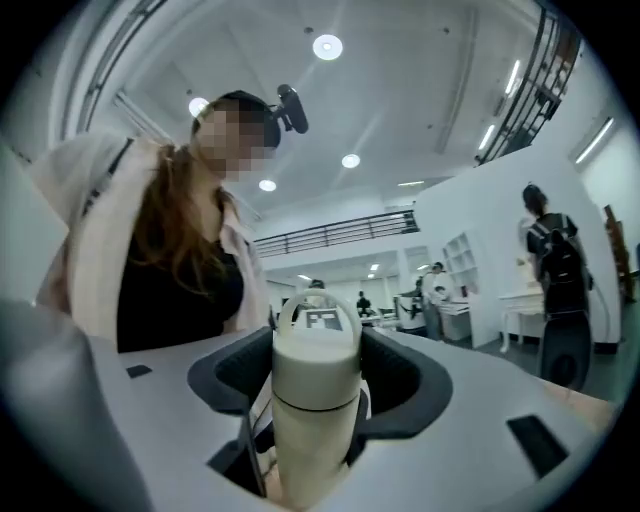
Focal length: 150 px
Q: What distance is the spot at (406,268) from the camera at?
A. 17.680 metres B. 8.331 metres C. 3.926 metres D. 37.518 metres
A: C
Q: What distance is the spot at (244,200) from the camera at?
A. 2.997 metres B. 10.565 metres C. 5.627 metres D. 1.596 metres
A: C
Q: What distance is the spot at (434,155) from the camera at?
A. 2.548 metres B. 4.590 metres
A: B
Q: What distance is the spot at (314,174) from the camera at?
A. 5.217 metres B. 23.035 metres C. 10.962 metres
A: A
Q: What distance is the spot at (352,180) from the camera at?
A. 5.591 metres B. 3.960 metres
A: A
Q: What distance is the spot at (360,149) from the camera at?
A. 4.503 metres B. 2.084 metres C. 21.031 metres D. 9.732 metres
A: A
